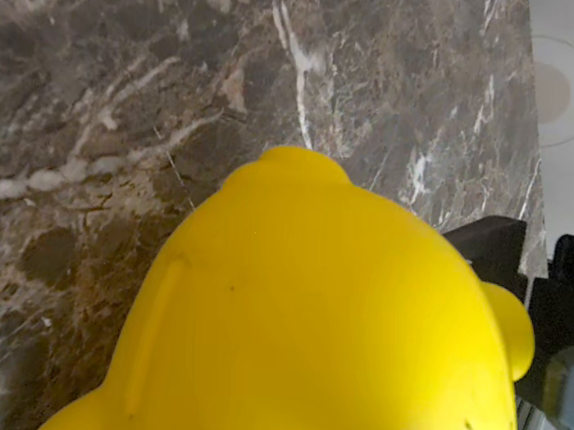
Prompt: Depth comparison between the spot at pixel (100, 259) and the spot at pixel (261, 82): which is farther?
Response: I'd go with the spot at pixel (261, 82).

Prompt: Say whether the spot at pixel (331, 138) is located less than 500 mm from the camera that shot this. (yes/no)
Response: Yes

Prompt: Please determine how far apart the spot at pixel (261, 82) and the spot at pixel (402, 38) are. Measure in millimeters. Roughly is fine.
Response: Around 113 mm.

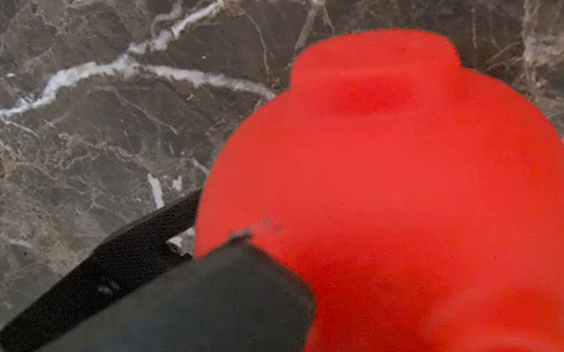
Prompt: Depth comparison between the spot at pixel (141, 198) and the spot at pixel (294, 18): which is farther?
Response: I'd go with the spot at pixel (141, 198).

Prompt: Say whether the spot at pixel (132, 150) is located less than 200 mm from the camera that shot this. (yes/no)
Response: No

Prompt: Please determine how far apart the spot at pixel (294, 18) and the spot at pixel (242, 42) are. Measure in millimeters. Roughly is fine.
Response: Around 27 mm.

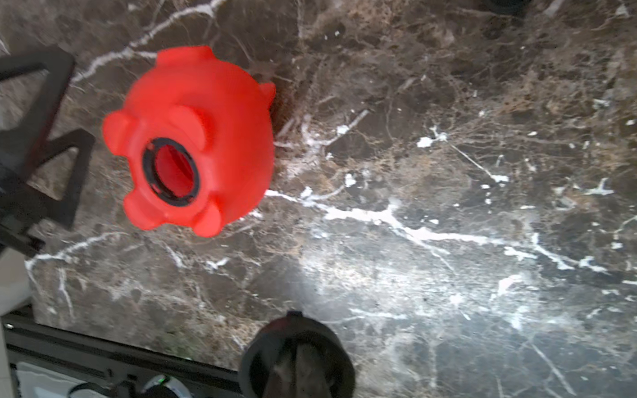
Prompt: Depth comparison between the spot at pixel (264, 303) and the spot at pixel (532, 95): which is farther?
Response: I'd go with the spot at pixel (264, 303).

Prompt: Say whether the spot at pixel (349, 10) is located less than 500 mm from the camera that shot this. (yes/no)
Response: Yes

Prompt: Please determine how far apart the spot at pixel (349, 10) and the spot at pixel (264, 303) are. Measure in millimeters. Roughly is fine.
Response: Around 252 mm.

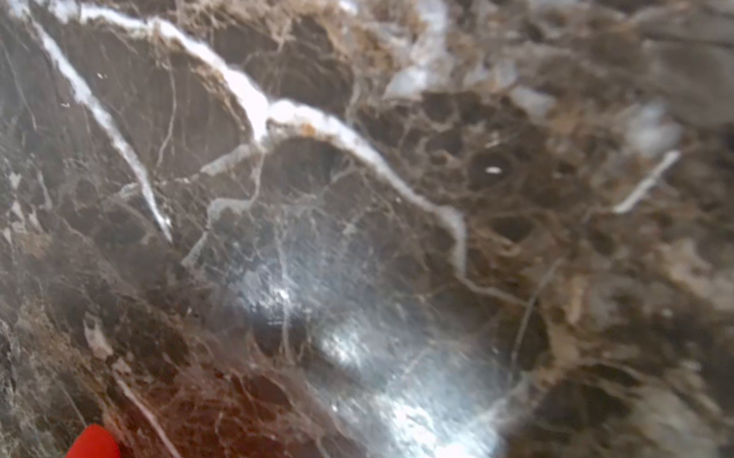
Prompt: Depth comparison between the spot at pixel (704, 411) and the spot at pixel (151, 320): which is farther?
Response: I'd go with the spot at pixel (151, 320).

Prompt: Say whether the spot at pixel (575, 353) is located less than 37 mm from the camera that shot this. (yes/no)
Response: No

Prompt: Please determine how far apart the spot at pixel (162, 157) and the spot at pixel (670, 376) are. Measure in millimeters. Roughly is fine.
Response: Around 129 mm.

